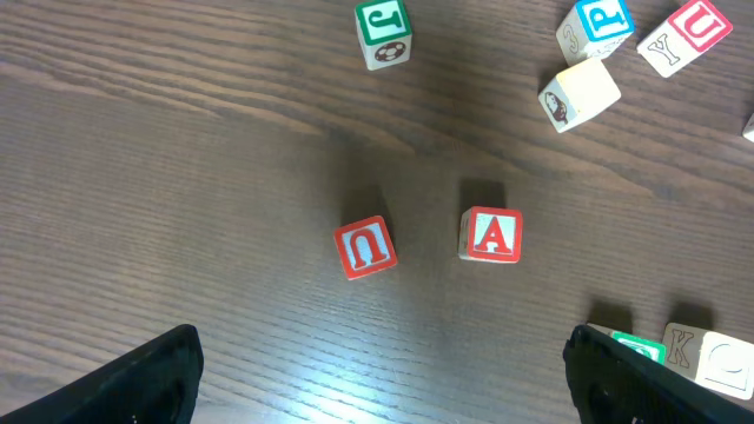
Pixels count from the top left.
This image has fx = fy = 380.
Trading the positions of the blue-lettered cube near [595, 28] and the block near [383, 25], which of them, the block near [383, 25] or the blue-lettered cube near [595, 28], moves to the right?
The block
If a tool must reach the blue-lettered cube near [595, 28] from the side not facing the block near [383, 25], is that left or right, from the camera's view?
Right
